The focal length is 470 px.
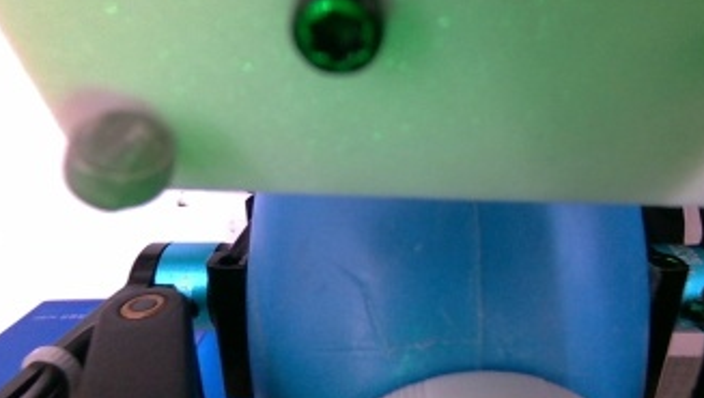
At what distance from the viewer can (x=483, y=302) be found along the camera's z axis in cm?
6.0

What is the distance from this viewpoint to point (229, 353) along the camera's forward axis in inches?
3.46

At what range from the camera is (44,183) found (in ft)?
1.186

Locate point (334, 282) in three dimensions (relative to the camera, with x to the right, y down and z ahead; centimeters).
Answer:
(-0.2, 1.1, 6.4)

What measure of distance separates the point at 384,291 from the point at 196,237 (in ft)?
1.092

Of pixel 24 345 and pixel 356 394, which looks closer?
pixel 356 394

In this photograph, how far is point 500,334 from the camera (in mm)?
60

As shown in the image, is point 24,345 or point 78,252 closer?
point 24,345

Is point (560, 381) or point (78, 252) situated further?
point (78, 252)

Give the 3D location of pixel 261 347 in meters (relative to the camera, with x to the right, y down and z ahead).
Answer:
(-0.013, 0.022, 0.069)

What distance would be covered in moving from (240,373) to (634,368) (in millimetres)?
67

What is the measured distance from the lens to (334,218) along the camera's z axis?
6.5 cm

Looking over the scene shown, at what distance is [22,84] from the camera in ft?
1.113

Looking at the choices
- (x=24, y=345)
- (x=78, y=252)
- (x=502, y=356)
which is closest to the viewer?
(x=502, y=356)

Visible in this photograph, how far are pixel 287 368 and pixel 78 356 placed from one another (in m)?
0.035

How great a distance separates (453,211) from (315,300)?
2.2 centimetres

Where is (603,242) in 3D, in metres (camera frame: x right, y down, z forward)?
(0.035, 0.006, 0.063)

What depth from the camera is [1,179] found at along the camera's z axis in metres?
0.362

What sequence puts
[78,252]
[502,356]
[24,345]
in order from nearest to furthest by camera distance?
[502,356], [24,345], [78,252]

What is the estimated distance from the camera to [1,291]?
39.4 centimetres

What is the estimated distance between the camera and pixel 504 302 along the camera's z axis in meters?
0.060
